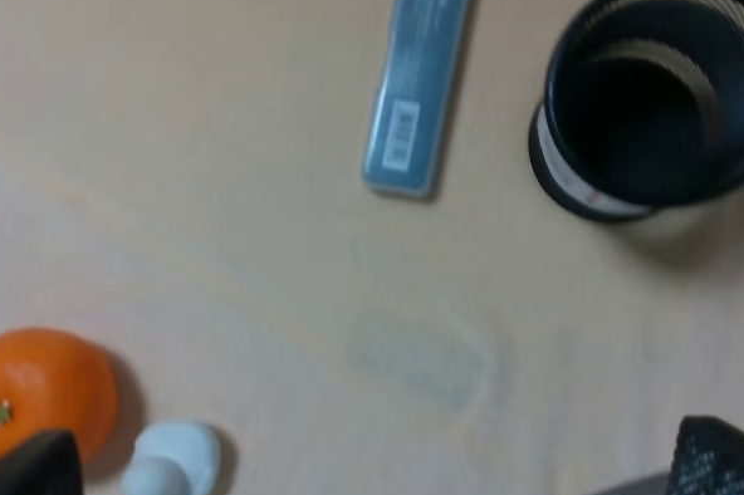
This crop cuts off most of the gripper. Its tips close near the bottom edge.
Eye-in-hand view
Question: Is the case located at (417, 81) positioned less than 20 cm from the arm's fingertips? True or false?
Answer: false

